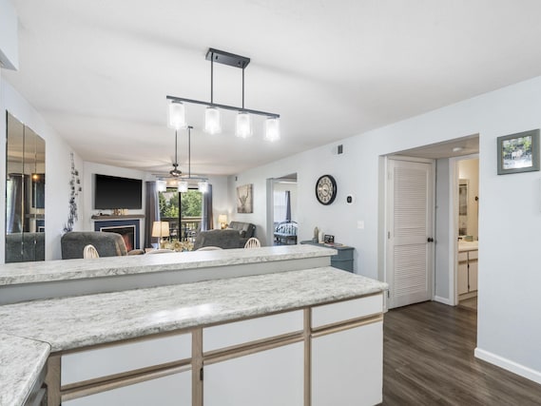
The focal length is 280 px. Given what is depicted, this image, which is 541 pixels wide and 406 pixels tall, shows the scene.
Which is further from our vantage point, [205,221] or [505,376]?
[205,221]

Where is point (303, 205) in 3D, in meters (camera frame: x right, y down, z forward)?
(0.61, 0.05, 5.19)

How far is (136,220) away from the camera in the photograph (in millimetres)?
7648

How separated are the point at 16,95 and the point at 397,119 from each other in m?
3.77

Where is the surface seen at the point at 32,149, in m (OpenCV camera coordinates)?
(-2.28, -0.51, 2.74)

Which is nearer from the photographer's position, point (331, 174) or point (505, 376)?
point (505, 376)

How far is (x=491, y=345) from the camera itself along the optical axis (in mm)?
2508

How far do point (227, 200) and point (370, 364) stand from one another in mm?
7634

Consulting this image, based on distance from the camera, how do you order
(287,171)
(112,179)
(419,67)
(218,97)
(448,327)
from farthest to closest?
(112,179), (287,171), (448,327), (218,97), (419,67)

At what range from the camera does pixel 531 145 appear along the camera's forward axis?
2.23m

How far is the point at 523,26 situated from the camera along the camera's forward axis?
1.59 metres

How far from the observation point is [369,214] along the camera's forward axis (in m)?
3.74

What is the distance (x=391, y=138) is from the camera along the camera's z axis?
347 cm

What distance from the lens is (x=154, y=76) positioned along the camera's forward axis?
2199mm

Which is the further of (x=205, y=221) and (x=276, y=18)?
(x=205, y=221)

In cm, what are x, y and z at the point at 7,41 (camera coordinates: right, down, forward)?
(-127, -78, 138)

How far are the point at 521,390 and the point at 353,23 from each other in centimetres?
287

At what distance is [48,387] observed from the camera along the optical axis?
3.54 ft

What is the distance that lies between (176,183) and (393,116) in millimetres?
3386

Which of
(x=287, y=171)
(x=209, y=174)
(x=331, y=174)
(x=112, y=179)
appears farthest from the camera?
(x=209, y=174)

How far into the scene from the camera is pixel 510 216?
7.79ft

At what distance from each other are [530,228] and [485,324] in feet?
3.13

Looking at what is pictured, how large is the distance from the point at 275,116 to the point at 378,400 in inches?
77.9
